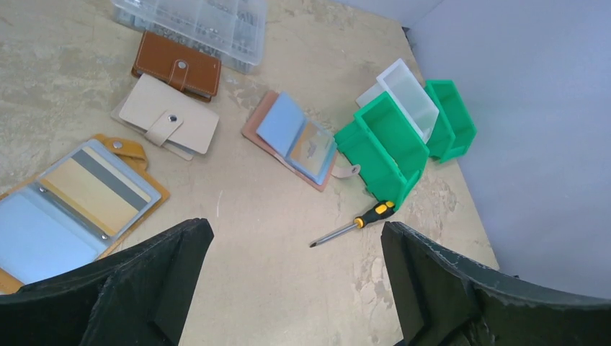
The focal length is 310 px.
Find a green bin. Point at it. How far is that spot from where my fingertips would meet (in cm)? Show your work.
Where the fingertips would meet: at (293, 226), depth ≈ 14.8 cm
Green bin: at (363, 140), depth ≈ 51.3 cm
Ahead = object depth - fingertip depth = 51.3 - 14.8 = 36.5 cm
Right of the fingertips ≈ 9.6 cm
Down from the fingertips ≈ -8.2 cm
Distance = sqrt(ahead^2 + right^2 + down^2) = sqrt(36.5^2 + 9.6^2 + (-8.2)^2) = 38.6 cm
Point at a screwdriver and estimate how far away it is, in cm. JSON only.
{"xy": [382, 210], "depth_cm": 53.2}
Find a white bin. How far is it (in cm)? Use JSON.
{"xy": [398, 82], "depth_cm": 66.6}
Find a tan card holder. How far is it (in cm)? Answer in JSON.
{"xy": [187, 68], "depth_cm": 41.0}
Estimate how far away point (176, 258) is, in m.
0.114
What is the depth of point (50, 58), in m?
0.347
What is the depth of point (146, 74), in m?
0.378
